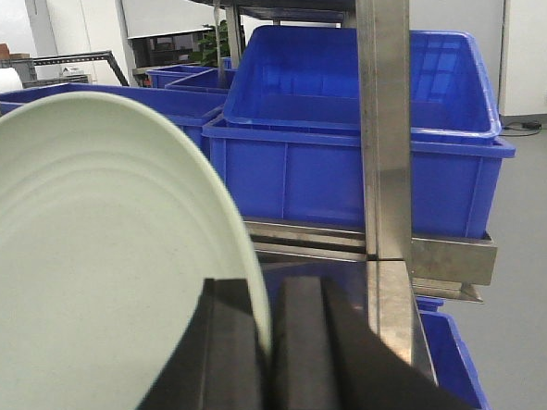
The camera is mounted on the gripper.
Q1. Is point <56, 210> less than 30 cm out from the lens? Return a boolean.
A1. true

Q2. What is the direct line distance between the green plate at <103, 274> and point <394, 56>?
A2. Around 50.8 cm, point to point.

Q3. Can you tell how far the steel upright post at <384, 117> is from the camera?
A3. Roughly 60.5 cm from the viewpoint.

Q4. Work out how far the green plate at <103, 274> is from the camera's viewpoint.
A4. The camera is 17.0 cm from the green plate at <103, 274>.

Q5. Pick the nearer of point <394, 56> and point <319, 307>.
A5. Point <319, 307> is closest.

